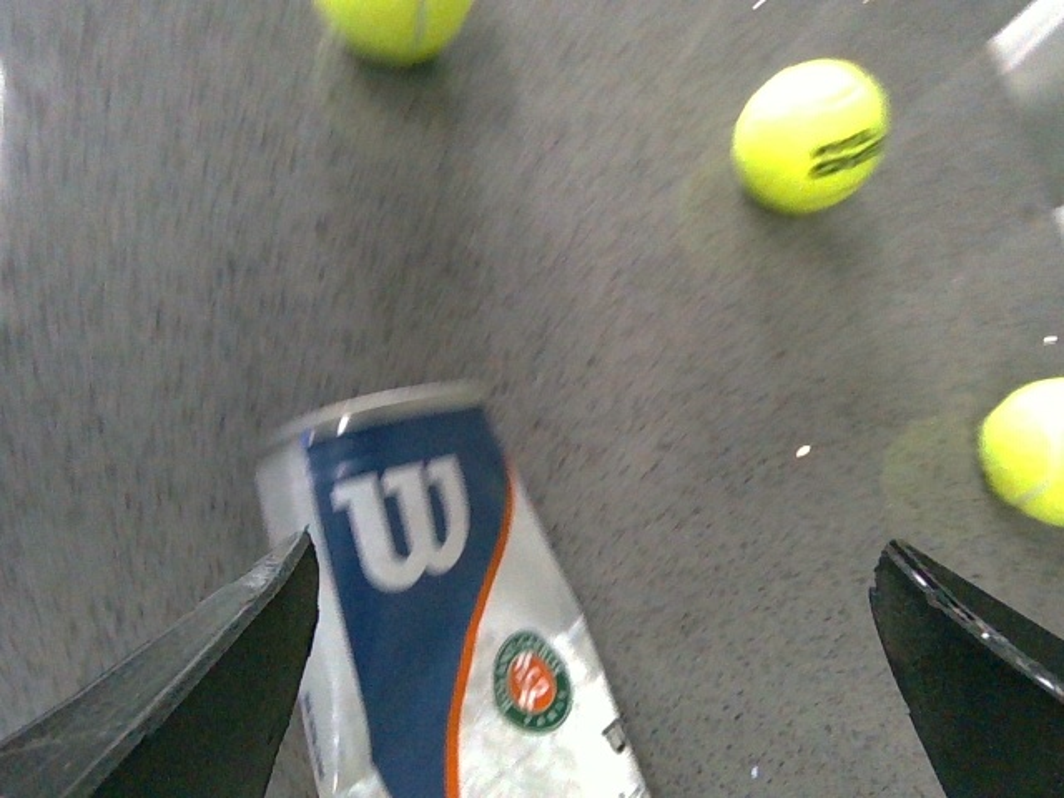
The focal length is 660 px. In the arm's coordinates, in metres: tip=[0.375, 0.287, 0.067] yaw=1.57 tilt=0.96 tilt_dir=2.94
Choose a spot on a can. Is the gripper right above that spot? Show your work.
Can: at (456, 680)
Where the gripper would land: (466, 615)
Error right in the picture ≈ -0.002 m
Error up in the picture ≈ -0.017 m
Picture right, in the arm's axes = (cos(yaw), sin(yaw)) = (cos(1.57), sin(1.57)) = (0.001, 1.000)
Picture up, in the arm's axes = (-sin(yaw), cos(yaw)) = (-1.000, 0.001)
Move = error right × picture right + error up × picture up = -0.002 × (0.001, 1.000) + (-0.017) × (-1.000, 0.001) = (0.017, -0.002) m
New position = tip + move = (0.375, 0.287) + (0.017, -0.002) = (0.392, 0.285) m
Length of the move = √(0.017² + (-0.002)²) = 0.017 m
Lined up (within 0.02 m)? 0.017 < 0.02, so yes
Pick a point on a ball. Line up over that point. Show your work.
Ball: at (810, 128)
Where the gripper would land: (466, 615)
Error right in the picture ≈ 0.143 m
Error up in the picture ≈ 0.212 m
Picture right, in the arm's axes = (cos(yaw), sin(yaw)) = (cos(1.57), sin(1.57)) = (0.001, 1.000)
Picture up, in the arm's axes = (-sin(yaw), cos(yaw)) = (-1.000, 0.001)
Move = error right × picture right + error up × picture up = 0.143 × (0.001, 1.000) + 0.212 × (-1.000, 0.001) = (-0.212, 0.143) m
New position = tip + move = (0.375, 0.287) + (-0.212, 0.143) = (0.163, 0.430) m
Length of the move = √((-0.212)² + 0.143²) = 0.256 m
Already lined up (within 0.02 m)? 0.256 ≥ 0.02, so no
